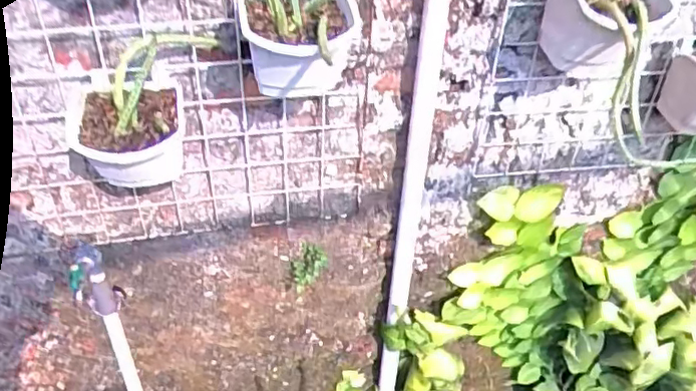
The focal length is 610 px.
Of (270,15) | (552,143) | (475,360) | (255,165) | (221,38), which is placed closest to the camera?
(270,15)

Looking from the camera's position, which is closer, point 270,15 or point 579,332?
point 270,15

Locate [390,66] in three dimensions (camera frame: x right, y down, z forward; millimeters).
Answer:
(61, -183, 862)

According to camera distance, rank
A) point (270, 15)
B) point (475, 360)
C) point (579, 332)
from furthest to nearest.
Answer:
point (475, 360), point (579, 332), point (270, 15)

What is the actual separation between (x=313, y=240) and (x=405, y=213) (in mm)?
166

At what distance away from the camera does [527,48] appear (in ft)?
3.011

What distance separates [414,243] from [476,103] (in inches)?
10.96

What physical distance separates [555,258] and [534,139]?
0.943 feet

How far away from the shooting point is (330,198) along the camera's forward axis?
95.8 cm

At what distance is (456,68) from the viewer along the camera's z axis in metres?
0.905

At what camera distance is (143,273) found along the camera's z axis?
0.979 m

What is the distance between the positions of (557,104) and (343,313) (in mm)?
521

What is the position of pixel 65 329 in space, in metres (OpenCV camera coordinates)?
(-0.476, 0.226, 1.024)

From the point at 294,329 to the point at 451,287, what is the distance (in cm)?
30.4

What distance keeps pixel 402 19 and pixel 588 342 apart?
784 millimetres

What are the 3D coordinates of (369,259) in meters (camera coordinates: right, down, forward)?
(0.038, 0.112, 1.068)

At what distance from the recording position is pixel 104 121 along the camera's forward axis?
0.708 meters

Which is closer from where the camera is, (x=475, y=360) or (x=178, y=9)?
(x=178, y=9)

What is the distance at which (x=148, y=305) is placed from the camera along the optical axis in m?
1.018

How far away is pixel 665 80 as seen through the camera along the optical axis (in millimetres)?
975

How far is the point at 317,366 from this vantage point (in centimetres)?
121.9

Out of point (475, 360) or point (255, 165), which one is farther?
point (475, 360)

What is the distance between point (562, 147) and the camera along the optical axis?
100.9 centimetres
